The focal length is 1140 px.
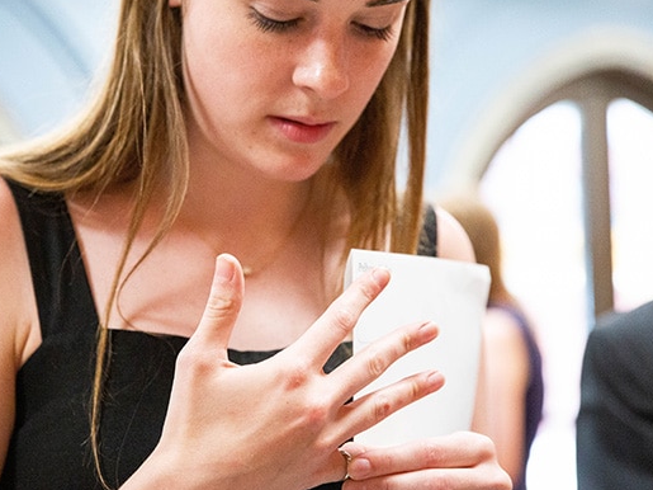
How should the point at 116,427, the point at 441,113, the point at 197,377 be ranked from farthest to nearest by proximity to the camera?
the point at 441,113
the point at 116,427
the point at 197,377

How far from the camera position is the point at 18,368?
1216 mm

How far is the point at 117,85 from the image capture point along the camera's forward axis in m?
1.34

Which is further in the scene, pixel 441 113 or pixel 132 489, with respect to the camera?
pixel 441 113

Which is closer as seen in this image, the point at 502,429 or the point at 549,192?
the point at 502,429

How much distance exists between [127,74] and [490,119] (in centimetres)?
454

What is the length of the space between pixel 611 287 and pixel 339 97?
208 inches

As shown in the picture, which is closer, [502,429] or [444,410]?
[444,410]

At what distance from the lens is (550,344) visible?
244 inches

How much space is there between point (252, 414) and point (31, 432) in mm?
307

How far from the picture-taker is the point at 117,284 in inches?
50.2

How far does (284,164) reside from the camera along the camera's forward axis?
1.23 meters

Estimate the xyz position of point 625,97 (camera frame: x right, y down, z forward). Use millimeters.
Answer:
(1615, -799, 6259)

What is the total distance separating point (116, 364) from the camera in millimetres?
1243

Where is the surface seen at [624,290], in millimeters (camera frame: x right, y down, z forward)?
(1627, 246, 6343)

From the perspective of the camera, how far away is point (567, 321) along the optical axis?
623 cm

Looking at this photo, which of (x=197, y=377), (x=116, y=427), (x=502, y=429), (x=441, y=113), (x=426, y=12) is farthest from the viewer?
(x=441, y=113)

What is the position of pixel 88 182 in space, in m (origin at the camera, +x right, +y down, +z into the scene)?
(-0.28, -0.07, 1.33)

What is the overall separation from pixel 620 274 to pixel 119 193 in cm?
532

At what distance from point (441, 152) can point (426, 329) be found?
468 centimetres

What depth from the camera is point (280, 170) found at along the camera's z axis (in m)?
1.24

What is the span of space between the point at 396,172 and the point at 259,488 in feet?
1.85

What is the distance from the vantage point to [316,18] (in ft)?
3.94
